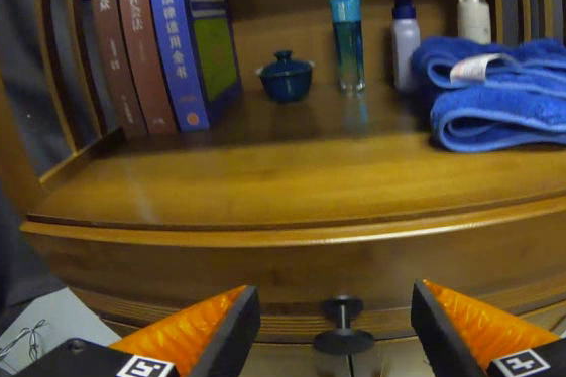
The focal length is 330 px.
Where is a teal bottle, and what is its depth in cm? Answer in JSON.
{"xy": [345, 44], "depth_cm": 37.3}
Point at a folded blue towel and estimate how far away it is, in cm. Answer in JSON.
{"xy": [522, 96], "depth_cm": 20.3}
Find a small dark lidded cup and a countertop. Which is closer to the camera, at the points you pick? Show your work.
Small dark lidded cup: at (285, 77), depth ≈ 36.7 cm
Countertop: at (325, 176), depth ≈ 21.7 cm
Depths: 21.7 < 36.7
Closer: countertop
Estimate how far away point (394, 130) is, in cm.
28.1
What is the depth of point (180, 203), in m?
0.20
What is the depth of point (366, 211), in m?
0.18
